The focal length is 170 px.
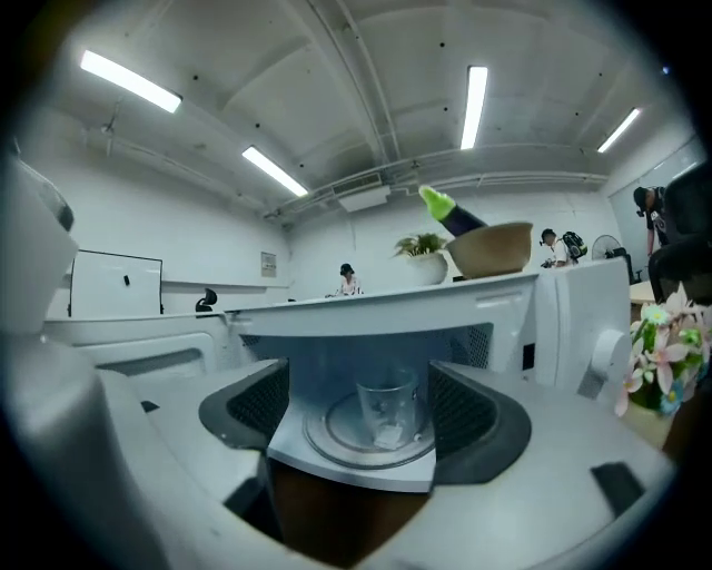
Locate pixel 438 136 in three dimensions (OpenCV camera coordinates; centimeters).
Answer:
(149.6, -266.8, 230.9)

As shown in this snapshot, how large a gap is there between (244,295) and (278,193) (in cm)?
227.4

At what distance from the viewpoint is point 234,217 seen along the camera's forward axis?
2849 millimetres

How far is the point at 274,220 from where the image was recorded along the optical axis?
12.616 feet

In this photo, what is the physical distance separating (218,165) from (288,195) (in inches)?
61.54

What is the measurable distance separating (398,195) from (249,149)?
289.3cm

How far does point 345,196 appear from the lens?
3.017 meters

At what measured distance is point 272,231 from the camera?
381.4 centimetres

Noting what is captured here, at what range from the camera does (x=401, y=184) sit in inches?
108.47

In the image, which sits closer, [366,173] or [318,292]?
[366,173]

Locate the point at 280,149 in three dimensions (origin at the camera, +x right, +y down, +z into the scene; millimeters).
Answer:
(-1259, -2212, 2229)

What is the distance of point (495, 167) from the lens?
97.25 inches

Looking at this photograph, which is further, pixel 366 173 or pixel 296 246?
pixel 296 246

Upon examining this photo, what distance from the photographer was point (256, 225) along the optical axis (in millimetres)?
3378

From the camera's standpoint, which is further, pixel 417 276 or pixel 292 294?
pixel 292 294

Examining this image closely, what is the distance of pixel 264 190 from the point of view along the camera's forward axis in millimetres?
3005

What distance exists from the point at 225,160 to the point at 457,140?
4179 mm

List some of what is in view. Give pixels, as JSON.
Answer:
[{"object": "glass turntable", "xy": [333, 440]}, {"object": "clear cup", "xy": [385, 406]}]
